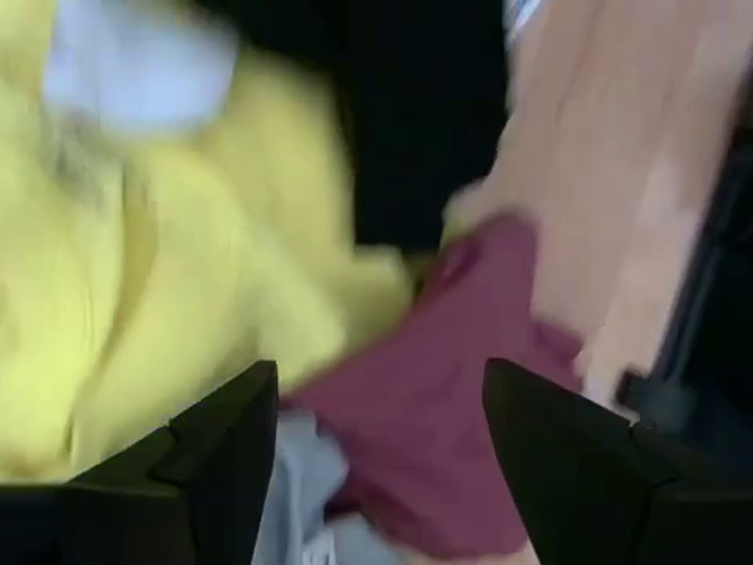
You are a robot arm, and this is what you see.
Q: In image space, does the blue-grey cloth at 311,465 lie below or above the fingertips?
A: In the picture, the blue-grey cloth at 311,465 is below the fingertips.
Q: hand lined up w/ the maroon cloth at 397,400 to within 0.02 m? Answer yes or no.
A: No
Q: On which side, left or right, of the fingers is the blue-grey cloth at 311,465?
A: Left!
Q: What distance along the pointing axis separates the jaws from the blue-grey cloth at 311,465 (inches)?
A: 2 in forward.
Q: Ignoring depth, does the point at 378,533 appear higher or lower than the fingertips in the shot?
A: The point at 378,533 is lower in the shot.
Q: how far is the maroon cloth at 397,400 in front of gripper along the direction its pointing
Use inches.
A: Estimated 2 in.
